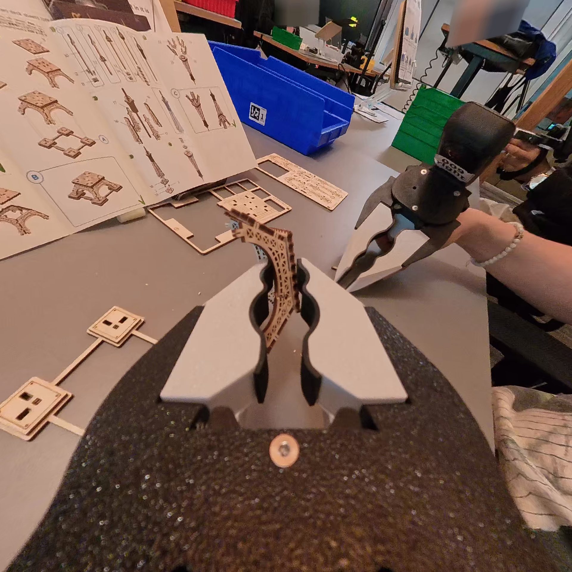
**Question:** what is distance of the surface at x=357, y=46 to the camera
**Answer:** 3.671 meters

**Question:** what is distance of the curved wooden lattice arch at x=278, y=244 to the camera
**Answer:** 0.122 meters

**Question:** what is distance of the blue bin at x=284, y=102 to the camera
**Answer:** 0.465 meters

**Question:** what is distance of the green bin at x=424, y=124 to the camera
**Answer:** 0.754 meters

**Question:** what is distance of the surface at x=483, y=84 to the camera
**Answer:** 4.494 meters

**Question:** what is distance of the propped instruction sheet at x=108, y=124 to the camera
**Answer:** 0.240 meters

**Question:** Which is further off, the surface at x=191, y=38 or the surface at x=108, y=41?
**Answer:** the surface at x=191, y=38

**Question:** Compare the surface at x=417, y=157 with the surface at x=498, y=268: which one is closer to the camera?
**Answer:** the surface at x=498, y=268

